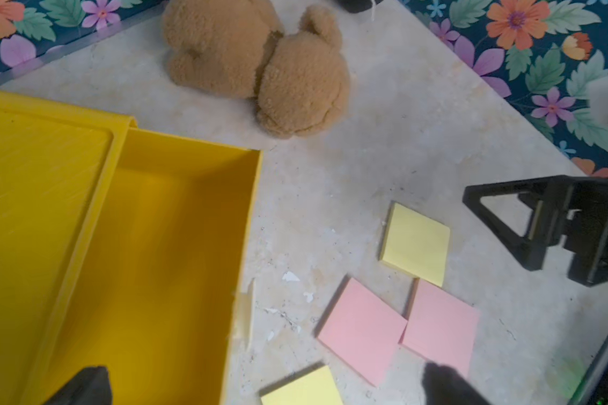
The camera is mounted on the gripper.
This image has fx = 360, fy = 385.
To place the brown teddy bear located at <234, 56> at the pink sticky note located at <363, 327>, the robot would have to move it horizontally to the right in the image.
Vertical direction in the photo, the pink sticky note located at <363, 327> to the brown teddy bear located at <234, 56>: up.
